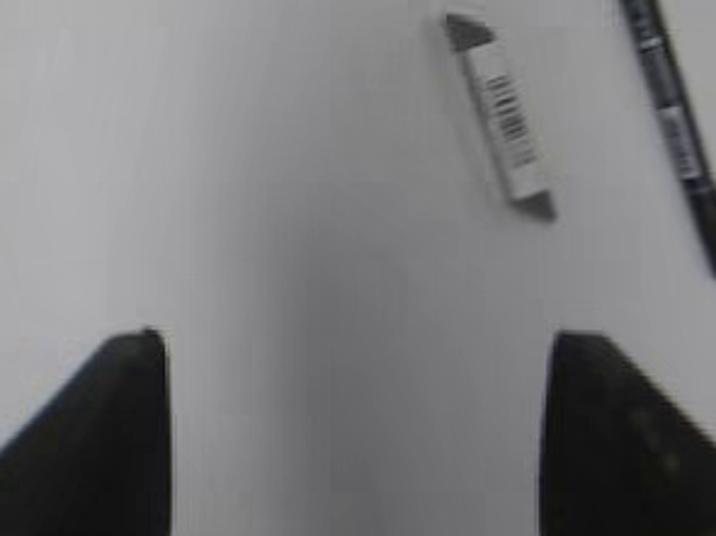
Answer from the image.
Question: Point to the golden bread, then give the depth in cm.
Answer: not in frame

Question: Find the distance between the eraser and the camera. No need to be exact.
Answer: 33 centimetres

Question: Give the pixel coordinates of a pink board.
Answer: not found

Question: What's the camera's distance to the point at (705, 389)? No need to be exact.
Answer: 36 centimetres

